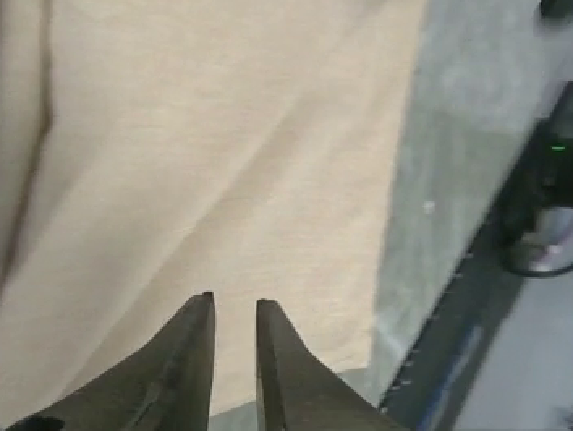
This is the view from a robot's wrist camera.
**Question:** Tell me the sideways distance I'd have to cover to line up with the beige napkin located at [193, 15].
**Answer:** Left: 2.0 centimetres.

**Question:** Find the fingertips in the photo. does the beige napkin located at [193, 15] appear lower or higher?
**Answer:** Higher.

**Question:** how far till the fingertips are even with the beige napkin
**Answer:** About 12.8 centimetres.

